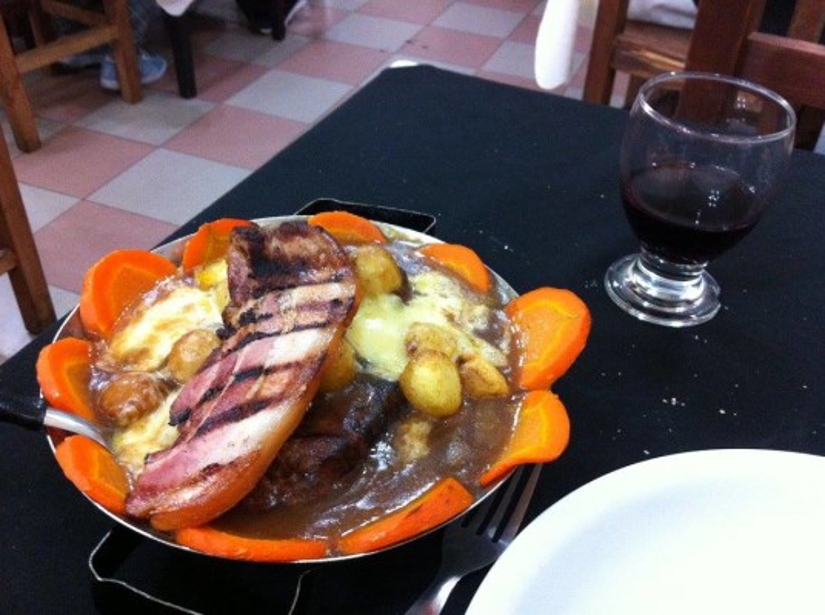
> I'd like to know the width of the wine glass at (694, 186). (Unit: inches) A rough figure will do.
About 3 inches
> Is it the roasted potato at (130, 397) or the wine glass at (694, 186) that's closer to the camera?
The roasted potato
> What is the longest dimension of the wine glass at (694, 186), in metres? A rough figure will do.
About 0.12 metres
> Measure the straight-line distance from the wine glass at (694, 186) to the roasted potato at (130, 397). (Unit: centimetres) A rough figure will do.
About 27 centimetres
